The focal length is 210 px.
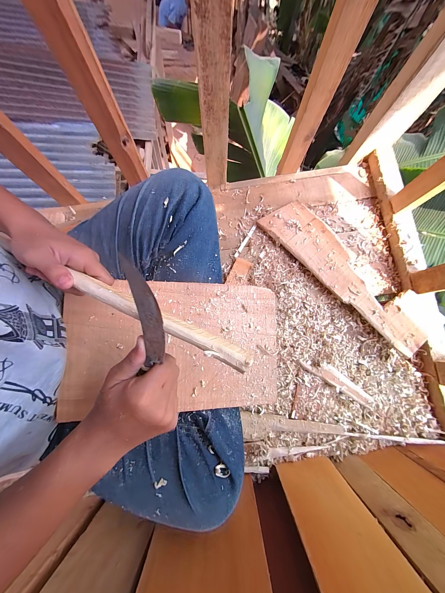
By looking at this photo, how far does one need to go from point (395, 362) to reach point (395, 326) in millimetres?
96

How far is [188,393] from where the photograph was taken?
0.332 meters

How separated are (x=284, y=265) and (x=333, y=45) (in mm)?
383

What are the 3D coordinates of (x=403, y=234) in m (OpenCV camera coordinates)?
(0.442, -0.150, 0.519)

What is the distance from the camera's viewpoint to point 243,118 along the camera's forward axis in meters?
0.660

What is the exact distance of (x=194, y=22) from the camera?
0.939ft

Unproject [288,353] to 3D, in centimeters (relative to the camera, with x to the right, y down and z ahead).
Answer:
(15.8, 13.7, 51.2)

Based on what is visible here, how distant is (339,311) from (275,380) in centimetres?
28.3

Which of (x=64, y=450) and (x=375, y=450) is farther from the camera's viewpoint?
(x=375, y=450)

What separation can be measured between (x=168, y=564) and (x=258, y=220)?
648mm

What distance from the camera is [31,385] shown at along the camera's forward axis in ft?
0.868

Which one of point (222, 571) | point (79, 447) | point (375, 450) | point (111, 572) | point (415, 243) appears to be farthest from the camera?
point (415, 243)

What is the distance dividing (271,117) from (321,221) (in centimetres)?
69.9

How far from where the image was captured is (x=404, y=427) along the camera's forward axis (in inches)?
18.73

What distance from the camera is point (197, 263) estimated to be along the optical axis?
0.357m

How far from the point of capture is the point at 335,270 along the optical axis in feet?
1.687

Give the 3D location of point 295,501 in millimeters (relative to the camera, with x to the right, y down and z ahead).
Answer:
(126, 352, 366)

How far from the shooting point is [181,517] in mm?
291

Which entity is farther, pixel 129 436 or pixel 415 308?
pixel 415 308

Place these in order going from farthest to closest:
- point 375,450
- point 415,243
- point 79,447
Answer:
point 415,243 → point 375,450 → point 79,447

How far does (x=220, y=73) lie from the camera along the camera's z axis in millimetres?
345

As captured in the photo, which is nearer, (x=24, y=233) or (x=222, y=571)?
(x=24, y=233)

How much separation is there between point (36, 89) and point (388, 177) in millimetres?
2678
